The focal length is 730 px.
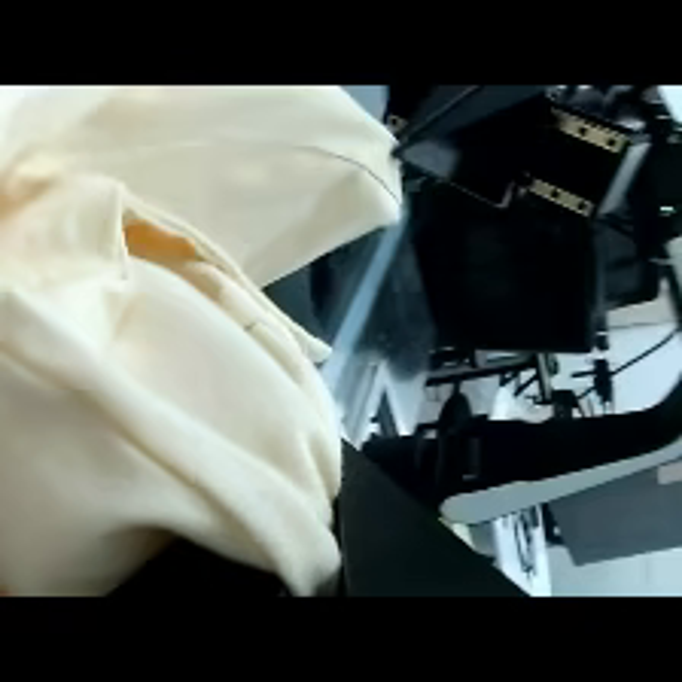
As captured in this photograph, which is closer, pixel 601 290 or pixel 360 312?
pixel 360 312

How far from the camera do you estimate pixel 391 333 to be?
3.510 ft

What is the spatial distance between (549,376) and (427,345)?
2202mm

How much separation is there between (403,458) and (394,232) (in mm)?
462

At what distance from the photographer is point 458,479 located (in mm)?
756

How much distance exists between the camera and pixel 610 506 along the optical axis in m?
1.749

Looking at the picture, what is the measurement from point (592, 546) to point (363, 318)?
1.237m

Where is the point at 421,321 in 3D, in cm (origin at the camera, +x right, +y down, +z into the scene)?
(17.8, -5.5, 126.0)

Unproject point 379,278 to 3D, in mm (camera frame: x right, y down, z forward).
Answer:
(86, -105, 1030)

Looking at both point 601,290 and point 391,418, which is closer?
point 391,418

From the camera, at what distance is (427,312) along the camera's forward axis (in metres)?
1.321

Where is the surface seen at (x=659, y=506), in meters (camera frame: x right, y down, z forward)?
(0.796, 0.360, 1.705)

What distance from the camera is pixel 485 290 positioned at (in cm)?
174.9

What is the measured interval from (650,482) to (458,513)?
43.17 inches

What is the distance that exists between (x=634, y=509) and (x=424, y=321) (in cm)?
83.5

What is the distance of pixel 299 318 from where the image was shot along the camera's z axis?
74.9 cm

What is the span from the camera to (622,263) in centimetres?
168.6

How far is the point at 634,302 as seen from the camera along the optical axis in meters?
1.745

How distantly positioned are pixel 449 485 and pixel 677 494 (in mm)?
1152

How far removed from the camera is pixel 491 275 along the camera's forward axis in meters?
1.732
